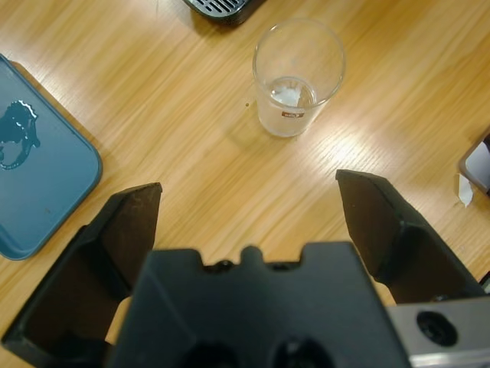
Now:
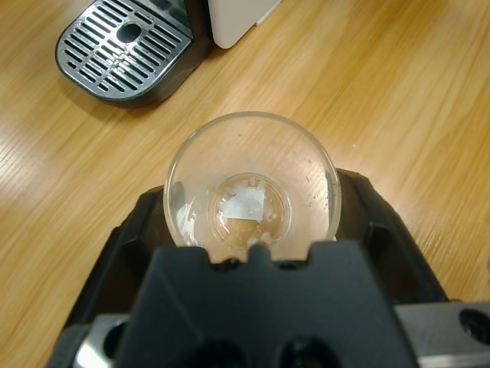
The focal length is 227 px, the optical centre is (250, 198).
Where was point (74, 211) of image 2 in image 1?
[180, 94]
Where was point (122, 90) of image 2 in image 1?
[220, 11]
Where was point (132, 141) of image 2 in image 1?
[218, 51]
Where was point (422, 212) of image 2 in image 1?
[414, 121]
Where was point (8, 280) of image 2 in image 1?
[138, 132]
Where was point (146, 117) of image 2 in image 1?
[229, 34]
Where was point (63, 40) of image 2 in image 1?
out of view
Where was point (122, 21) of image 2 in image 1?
out of view
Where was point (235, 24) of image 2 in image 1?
out of view
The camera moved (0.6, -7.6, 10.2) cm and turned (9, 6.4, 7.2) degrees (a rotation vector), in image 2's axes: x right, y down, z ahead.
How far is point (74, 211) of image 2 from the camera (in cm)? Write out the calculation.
Same point in image 1: (180, 94)
Lens distortion: small
Without the rotation = (180, 94) rotated by (-9, -6.4, -7.2) degrees = (146, 142)
Shift in x = 146 - 74 = 72 px
Pixels from centre = 146 - 250 = -104 px
Depth = (focal length × move right - pixels from centre × move ahead) / shift = (227 × 0.6 - (-104) × 10.2) / 72 = (136.2 - (-1060.8)) / 72 = 1197 / 72 = 16.6 cm
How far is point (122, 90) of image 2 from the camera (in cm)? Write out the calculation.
Same point in image 1: (220, 11)
Lens distortion: small
Without the rotation = (220, 11) rotated by (-9, -6.4, -7.2) degrees = (179, 67)
Shift in x = 179 - 122 = 57 px
Pixels from centre = 179 - 250 = -71 px
Depth = (focal length × move right - pixels from centre × move ahead) / shift = (227 × 0.6 - (-71) × 10.2) / 57 = (136.2 - (-724.2)) / 57 = 860.4 / 57 = 15.1 cm
